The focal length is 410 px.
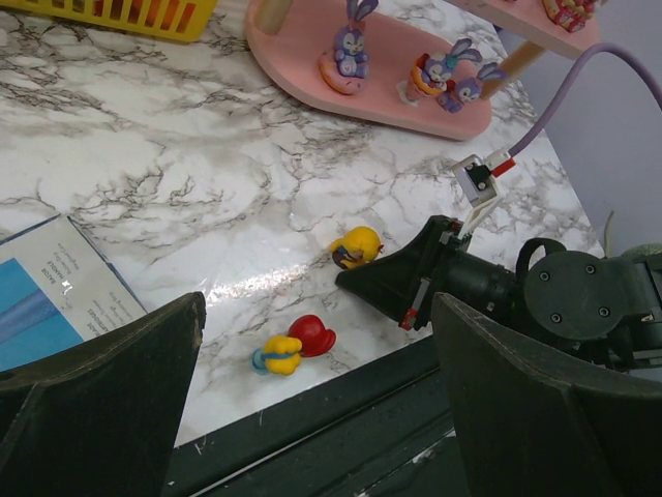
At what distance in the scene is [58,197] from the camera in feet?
1.029

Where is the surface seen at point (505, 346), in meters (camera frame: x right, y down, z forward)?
(0.040, 0.021, 0.093)

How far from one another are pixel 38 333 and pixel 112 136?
18.0 cm

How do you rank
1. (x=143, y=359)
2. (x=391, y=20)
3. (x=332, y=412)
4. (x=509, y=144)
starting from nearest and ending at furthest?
(x=143, y=359) < (x=332, y=412) < (x=391, y=20) < (x=509, y=144)

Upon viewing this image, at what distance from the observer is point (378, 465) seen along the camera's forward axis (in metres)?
0.372

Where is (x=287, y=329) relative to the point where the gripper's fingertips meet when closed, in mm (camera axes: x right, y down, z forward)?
(-37, 51, 223)

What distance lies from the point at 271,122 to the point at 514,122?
487mm

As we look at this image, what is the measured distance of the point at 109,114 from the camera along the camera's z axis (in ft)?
1.167

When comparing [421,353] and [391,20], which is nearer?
[421,353]

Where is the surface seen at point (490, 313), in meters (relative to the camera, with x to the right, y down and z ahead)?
(0.127, 0.048, 0.327)

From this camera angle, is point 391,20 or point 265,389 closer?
point 265,389

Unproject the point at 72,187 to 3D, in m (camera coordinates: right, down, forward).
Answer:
(-0.209, -0.052, 0.321)

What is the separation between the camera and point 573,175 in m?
0.784

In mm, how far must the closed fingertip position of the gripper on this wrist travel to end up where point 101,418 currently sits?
79

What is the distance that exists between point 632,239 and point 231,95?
2.388 ft

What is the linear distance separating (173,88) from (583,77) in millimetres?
728

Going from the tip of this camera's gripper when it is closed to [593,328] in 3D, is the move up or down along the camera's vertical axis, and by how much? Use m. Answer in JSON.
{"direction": "down", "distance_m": 0.027}

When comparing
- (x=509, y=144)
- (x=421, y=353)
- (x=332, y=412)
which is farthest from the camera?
(x=509, y=144)

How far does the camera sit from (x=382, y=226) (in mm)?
474

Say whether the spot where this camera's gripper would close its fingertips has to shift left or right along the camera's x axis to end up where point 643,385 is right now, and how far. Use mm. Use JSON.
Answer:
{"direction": "right", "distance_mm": 59}

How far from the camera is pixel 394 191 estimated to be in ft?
1.653

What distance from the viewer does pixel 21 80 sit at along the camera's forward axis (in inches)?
12.94

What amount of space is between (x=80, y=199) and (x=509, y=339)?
33.8cm

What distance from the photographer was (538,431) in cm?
7.3

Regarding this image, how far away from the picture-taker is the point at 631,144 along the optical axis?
27.56 inches

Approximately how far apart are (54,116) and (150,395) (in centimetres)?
32.7

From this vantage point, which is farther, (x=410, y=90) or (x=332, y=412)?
(x=410, y=90)
